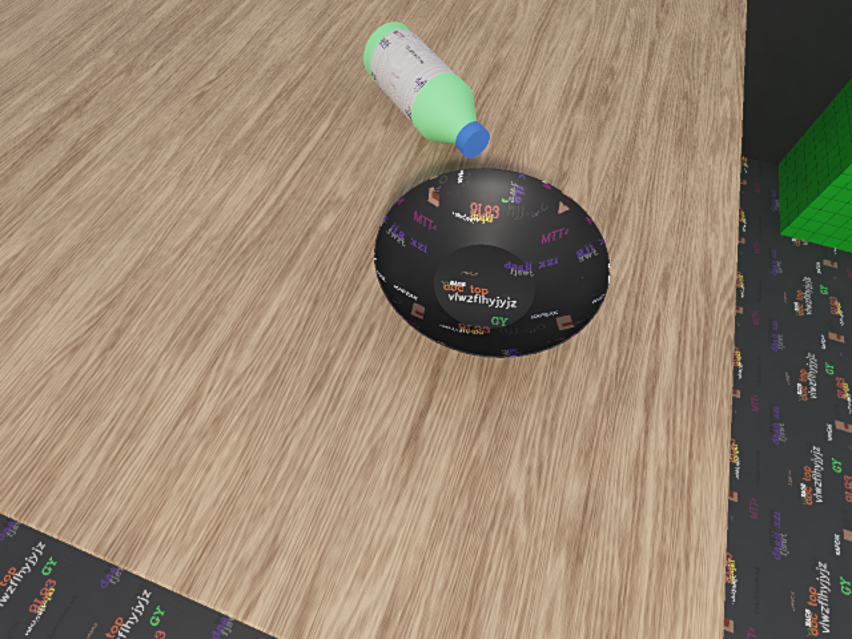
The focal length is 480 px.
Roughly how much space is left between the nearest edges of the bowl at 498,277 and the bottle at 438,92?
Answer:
4.4 centimeters
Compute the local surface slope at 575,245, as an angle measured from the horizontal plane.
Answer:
46 deg
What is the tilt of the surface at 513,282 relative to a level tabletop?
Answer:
0 deg
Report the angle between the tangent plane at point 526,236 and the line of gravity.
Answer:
52 deg
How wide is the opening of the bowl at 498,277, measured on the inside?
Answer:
17.5 centimeters
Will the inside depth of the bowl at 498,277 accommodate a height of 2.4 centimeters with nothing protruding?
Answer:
yes
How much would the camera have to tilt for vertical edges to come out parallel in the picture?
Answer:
60 deg
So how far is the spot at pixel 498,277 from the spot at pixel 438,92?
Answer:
18.2 centimeters
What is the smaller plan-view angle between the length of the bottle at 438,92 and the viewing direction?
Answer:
33 deg
